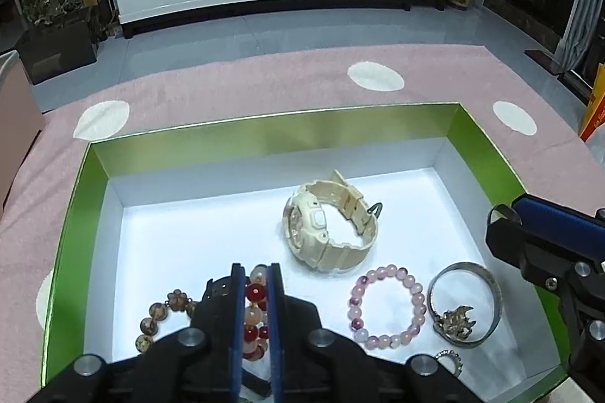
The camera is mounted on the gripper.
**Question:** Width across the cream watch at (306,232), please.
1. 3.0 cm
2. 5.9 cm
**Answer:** 2. 5.9 cm

